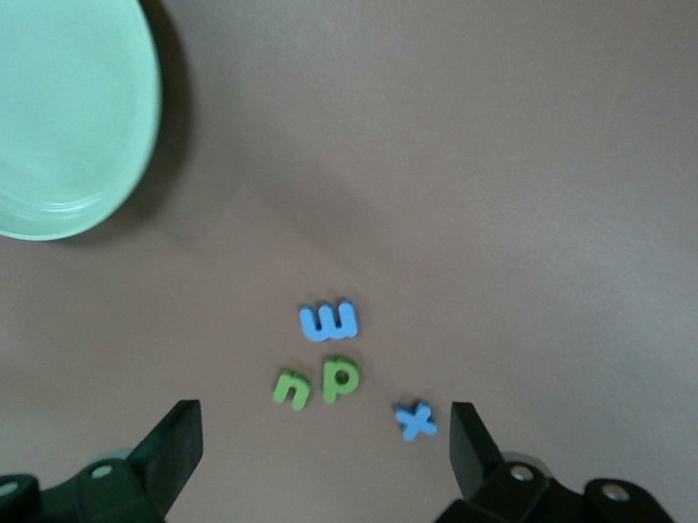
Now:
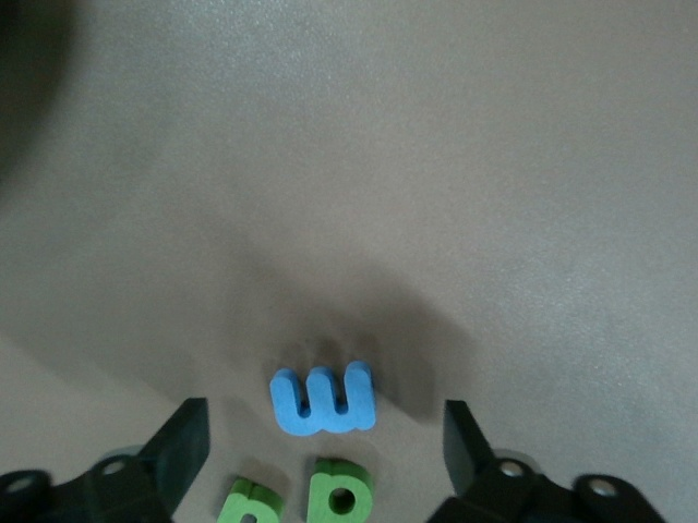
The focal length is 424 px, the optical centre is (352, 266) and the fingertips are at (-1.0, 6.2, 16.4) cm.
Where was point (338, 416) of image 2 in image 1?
[337, 330]
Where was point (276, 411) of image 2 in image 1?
[303, 329]
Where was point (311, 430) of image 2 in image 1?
[322, 338]
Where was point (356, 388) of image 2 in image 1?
[345, 314]
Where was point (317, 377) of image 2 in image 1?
[325, 309]
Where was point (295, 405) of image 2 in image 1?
[313, 325]
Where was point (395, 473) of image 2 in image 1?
[371, 362]
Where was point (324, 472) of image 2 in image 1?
[331, 362]
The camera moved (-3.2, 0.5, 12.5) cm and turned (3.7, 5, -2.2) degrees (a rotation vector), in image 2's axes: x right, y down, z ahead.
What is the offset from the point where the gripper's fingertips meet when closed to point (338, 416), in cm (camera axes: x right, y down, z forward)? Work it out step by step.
Match in image 1: (337, 330)
Lens distortion: small
With the camera's turn undone = (337, 330) rotated by (-3.7, -5, 2.2) degrees = (296, 358)
Parallax in y = 358 - 416 = -58 px
Pixels from centre = 358 - 266 = 92 px
Depth = (focal length × move down - pixels from centre × move ahead) / parallax = (424 × 0.5 - 92 × 12.5) / (-58) = (212 - 1150) / (-58) = -938 / (-58) = 16.2 cm
Right of the camera = (x - centre x) × depth / focal length = (338 - 352) × 16.2 / 424 = -0.5 cm
Down from the camera = (y - centre y) × depth / focal length = (416 - 266) × 16.2 / 424 = 5.7 cm
From the fingertips = (right, down, depth) - fingertips = (-0.5, 5.7, 16.2) - (-1.0, 6.2, 16.4) = (0.5, -0.5, -0.2) cm
Between the fingers? yes
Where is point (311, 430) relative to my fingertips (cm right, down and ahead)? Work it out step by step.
Match in image 1: (322, 338)
Lens distortion: small
With the camera's turn undone = (322, 338) rotated by (-3.7, -5, 2.2) degrees = (280, 365)
Parallax in y = 365 - 430 = -65 px
Pixels from centre = 365 - 266 = 99 px
Depth = (focal length × move down - pixels from centre × move ahead) / parallax = (424 × 0.5 - 99 × 12.5) / (-65) = (212 - 1237.5) / (-65) = -1025.5 / (-65) = 15.8 cm
Right of the camera = (x - centre x) × depth / focal length = (311 - 352) × 15.8 / 424 = -1.5 cm
Down from the camera = (y - centre y) × depth / focal length = (430 - 266) × 15.8 / 424 = 6.1 cm
From the fingertips = (right, down, depth) - fingertips = (-1.5, 6.1, 15.8) - (-1.0, 6.2, 16.4) = (-0.5, -0.1, -0.6) cm
Between the fingers? yes
